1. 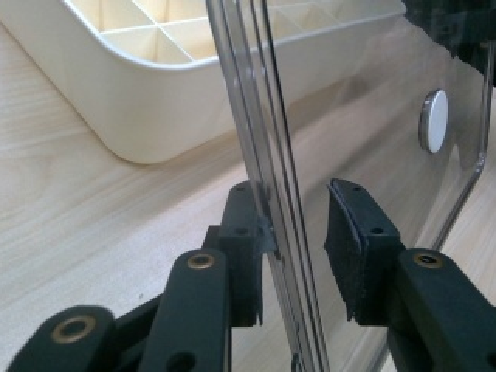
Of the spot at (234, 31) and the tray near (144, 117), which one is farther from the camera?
The tray near (144, 117)
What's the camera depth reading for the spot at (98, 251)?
About 0.168 m
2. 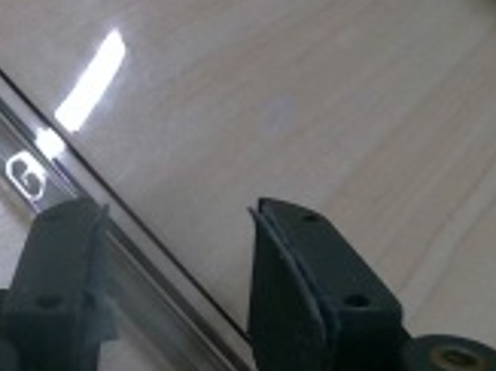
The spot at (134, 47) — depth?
About 0.137 m
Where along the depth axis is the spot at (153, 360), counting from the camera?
About 0.112 m
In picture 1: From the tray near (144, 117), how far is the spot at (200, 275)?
About 0.121 m
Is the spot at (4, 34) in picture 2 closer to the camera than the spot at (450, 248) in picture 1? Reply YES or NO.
YES
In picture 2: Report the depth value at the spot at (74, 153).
About 0.121 m
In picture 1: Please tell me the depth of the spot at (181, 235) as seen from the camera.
About 0.187 m
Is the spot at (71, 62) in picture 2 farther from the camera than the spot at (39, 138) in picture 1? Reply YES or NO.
NO
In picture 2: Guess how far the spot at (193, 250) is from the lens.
About 0.124 m
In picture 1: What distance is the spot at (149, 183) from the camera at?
About 0.199 m
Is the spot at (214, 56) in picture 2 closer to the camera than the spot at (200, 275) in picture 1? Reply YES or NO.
NO
